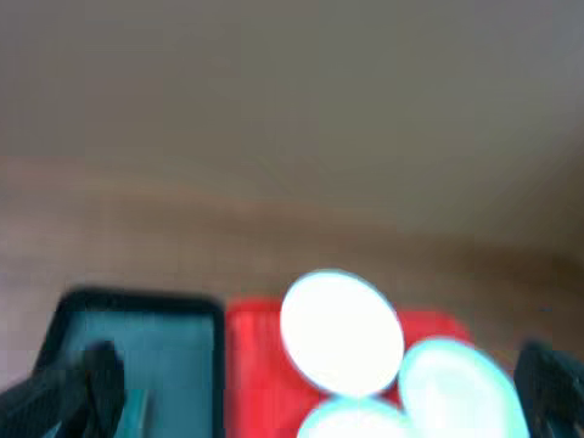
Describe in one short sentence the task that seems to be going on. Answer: The gripper seems to be sorting or moving round white objects in or near a red container.
Give the depth of the white plate @ (341, 331) relative to the camera. In centimetres, please. Answer: 58.0 cm
From where this photo was taken, how far away is pixel (190, 38), in centimetres? Answer: 55.8 cm
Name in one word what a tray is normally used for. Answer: Holding
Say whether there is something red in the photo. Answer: Yes, there is a red container in the photo.
Pixel (173, 333) — depth, in centimetres? Answer: 51.9 cm
How far does the camera sit from the tray @ (253, 353), in centimetres? Answer: 52.8 cm
